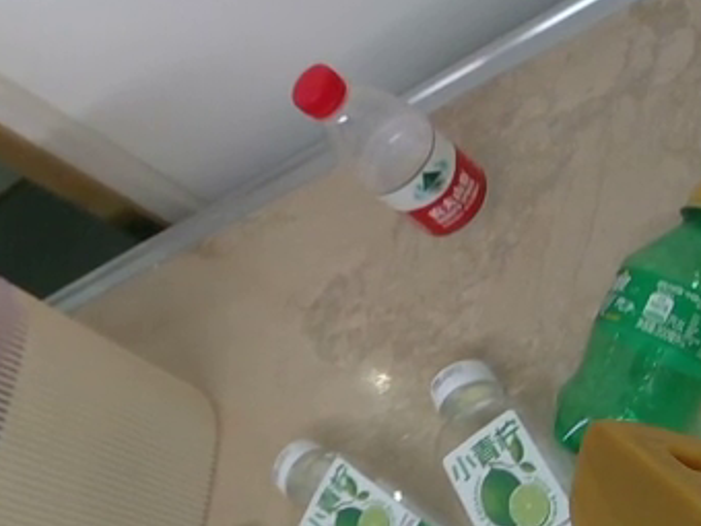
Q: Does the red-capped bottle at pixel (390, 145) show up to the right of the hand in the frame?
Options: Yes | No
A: Yes
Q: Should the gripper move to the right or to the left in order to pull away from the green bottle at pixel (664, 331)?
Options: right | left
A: left
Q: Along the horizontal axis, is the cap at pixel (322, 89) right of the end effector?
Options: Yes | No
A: Yes
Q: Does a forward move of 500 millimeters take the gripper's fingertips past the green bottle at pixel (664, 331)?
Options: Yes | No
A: Yes
